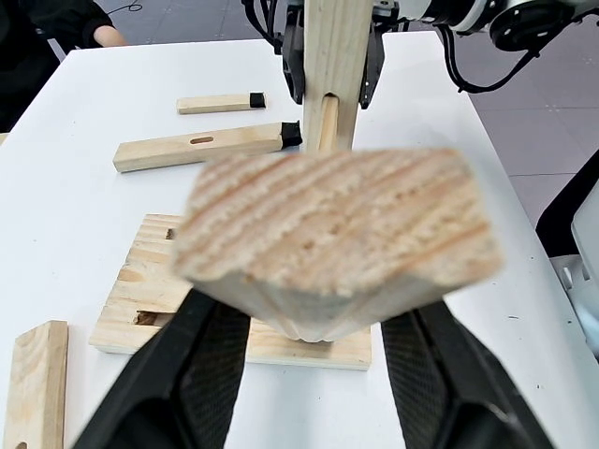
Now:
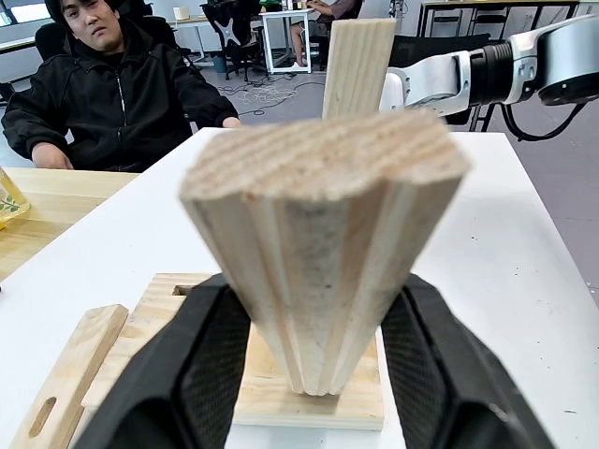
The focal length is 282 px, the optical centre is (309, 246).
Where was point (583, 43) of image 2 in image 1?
out of view
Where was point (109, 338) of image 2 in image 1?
[57, 361]
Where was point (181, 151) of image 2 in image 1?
[49, 91]
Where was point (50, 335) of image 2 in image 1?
out of view
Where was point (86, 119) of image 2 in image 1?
out of view
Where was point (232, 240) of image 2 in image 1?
moved
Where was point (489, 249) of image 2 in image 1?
hidden
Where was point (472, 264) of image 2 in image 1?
hidden
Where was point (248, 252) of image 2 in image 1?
moved
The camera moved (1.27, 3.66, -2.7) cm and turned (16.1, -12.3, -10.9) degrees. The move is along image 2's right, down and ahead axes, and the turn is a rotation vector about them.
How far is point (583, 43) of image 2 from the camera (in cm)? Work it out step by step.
Same point in image 1: out of view, so can't triangulate
Depth ≈ 24.2 cm
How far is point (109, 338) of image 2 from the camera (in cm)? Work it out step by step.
Same point in image 1: (57, 361)
Lens distortion: small
Without the rotation = (57, 361) rotated by (-16.1, 12.3, 10.9) degrees = (103, 392)
Disparity in y = 392 - 338 = 54 px
Pixels from centre = 392 - 246 = 146 px
Depth = (focal length * move down - pixels from centre * move ahead) / disparity = (282 * 3.66 - 146 * (-2.7)) / 54 = (1032.12 - (-394.2)) / 54 = 1426.32 / 54 = 26.4 cm
